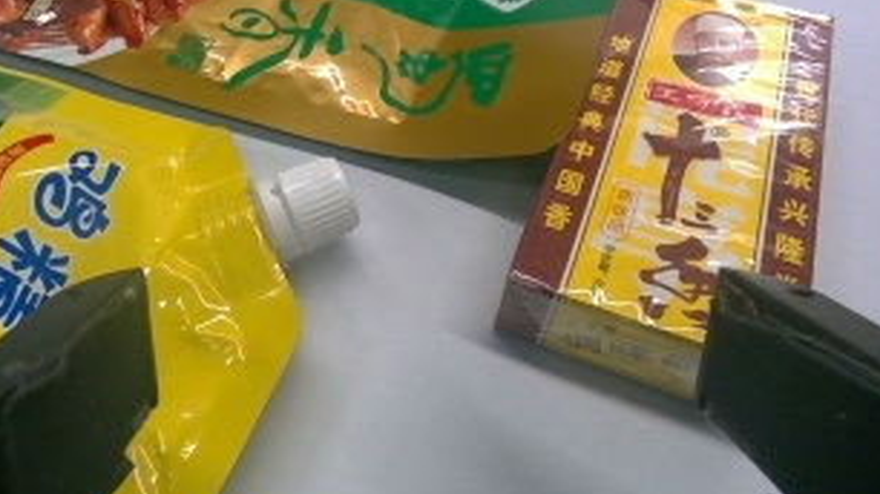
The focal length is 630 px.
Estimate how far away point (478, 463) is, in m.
0.137
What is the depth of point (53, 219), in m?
0.148
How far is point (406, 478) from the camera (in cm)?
13.6
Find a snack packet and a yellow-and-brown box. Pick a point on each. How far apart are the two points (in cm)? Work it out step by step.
Snack packet: at (392, 35), depth ~ 19.9 cm
Yellow-and-brown box: at (685, 173), depth ~ 14.6 cm
Gap across the image ~ 8.4 cm
Depth gap = 19.9 - 14.6 = 5.3 cm
Straight-line distance = sqrt(gap across the image**2 + depth gap**2) = sqrt(8.4**2 + 5.3**2) = 9.9 cm
